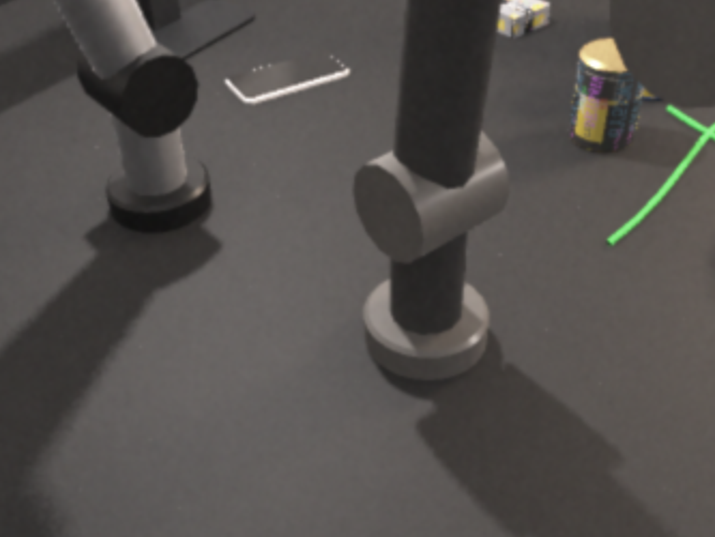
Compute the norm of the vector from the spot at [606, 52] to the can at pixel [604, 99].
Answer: 53 millimetres
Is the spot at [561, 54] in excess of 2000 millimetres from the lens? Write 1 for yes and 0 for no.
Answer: 0
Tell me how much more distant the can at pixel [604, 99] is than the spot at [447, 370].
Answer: 224 millimetres
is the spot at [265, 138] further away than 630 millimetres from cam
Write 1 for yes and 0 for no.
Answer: 1
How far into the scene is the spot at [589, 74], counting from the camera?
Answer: 965 millimetres
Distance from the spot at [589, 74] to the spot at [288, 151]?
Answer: 351 millimetres
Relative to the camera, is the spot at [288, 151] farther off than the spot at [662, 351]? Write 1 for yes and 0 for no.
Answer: 1
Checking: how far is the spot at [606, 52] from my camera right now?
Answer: 971 millimetres
